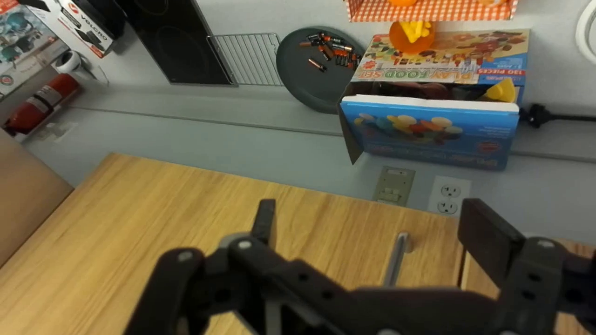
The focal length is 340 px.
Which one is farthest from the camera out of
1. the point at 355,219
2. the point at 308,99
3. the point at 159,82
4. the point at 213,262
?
the point at 159,82

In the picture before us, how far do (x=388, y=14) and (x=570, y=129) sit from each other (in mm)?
449

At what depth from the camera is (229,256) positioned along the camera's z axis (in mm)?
112

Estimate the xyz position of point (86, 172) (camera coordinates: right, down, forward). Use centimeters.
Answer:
(-73.7, 1.5, 118.5)

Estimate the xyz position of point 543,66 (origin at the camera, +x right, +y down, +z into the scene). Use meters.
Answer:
(0.462, -0.193, 0.647)

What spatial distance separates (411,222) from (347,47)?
1.971 feet

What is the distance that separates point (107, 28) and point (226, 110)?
427 millimetres

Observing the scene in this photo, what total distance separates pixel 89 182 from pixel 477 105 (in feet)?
1.88

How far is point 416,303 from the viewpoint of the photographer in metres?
0.09

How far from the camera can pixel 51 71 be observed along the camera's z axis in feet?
4.49

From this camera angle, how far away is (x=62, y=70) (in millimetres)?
1312

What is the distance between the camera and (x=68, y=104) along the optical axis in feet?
5.08

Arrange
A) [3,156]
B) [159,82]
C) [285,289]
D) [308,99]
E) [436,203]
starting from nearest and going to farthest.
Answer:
[285,289] < [3,156] < [436,203] < [308,99] < [159,82]

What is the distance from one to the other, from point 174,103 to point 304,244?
3.643 feet

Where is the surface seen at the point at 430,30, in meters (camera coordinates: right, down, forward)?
(0.244, -0.257, 0.638)

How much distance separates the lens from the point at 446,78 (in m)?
0.58

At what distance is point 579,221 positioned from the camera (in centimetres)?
59.5

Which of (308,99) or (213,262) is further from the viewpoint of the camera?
(308,99)

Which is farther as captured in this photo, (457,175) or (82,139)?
(82,139)

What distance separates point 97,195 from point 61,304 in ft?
0.45

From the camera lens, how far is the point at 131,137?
122.2 centimetres

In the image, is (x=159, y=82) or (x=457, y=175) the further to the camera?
(x=159, y=82)

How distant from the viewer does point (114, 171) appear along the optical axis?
450 mm
